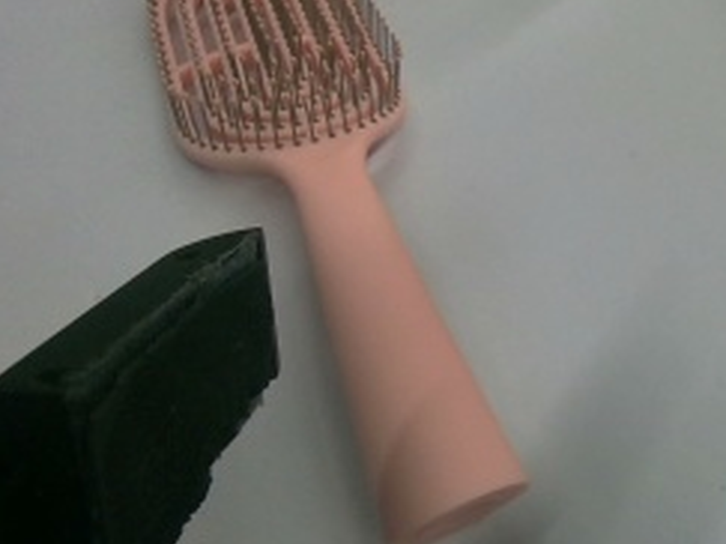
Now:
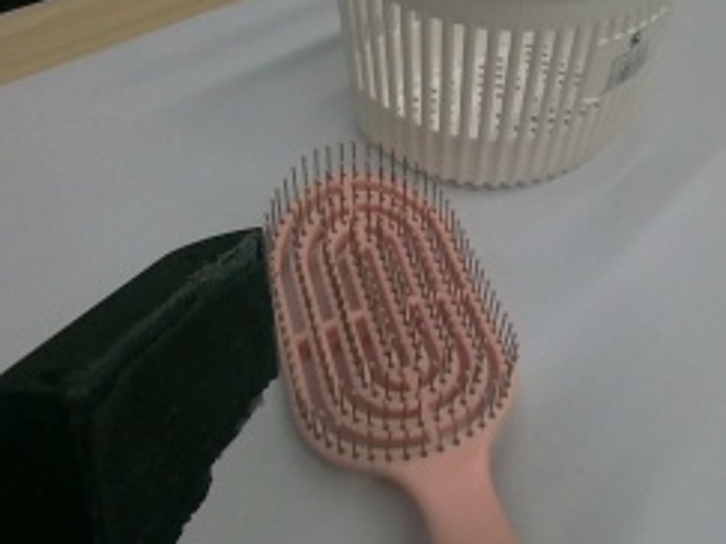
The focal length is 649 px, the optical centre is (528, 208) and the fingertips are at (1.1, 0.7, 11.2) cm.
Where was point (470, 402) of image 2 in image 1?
[351, 110]
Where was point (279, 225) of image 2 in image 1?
out of view
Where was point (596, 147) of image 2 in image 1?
out of view
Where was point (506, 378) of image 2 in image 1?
[392, 96]
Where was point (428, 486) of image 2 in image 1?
[301, 168]
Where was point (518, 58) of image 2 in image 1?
out of view
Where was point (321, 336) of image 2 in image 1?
[204, 66]
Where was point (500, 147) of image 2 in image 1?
out of view
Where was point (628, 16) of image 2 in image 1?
out of view
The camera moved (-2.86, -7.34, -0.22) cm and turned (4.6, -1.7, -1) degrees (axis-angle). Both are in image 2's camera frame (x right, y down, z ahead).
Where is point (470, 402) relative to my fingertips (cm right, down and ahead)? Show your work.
Match in image 1: (351, 110)
Lens distortion: small
Without the rotation = (351, 110) rotated by (-4.6, 1.7, 1) degrees = (374, 160)
Parallax in y = 160 - 402 = -242 px
Pixels from centre = 160 - 208 = -48 px
Depth = (focal length · move down - pixels from centre · move ahead) / parallax = (649 · (-7.34) - (-48) · (-0.22)) / (-242) = (-4763.66 - 10.56) / (-242) = -4774.22 / (-242) = 19.7 cm
Right of the camera = (x - centre x) · depth / focal length = (470 - 528) · 19.7 / 649 = -1.8 cm
Down from the camera = (y - centre y) · depth / focal length = (402 - 208) · 19.7 / 649 = 5.9 cm
From the fingertips = (right, down, depth) - fingertips = (-1.8, 5.9, 19.7) - (1.1, 0.7, 11.2) = (-2.9, 5.2, 8.5) cm
Between the fingers? no
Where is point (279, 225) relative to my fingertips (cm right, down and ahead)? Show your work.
Match in image 1: out of view, so can't triangulate
Depth ≈ 24.0 cm
Right of the camera = (x - centre x) · depth / focal length = (279 - 528) · 24.0 / 649 = -9.2 cm
Down from the camera = (y - centre y) · depth / focal length = (225 - 208) · 24.0 / 649 = 0.6 cm
From the fingertips = (right, down, depth) - fingertips = (-9.2, 0.6, 24.0) - (1.1, 0.7, 11.2) = (-10.3, -0.1, 12.8) cm
Between the fingers? no
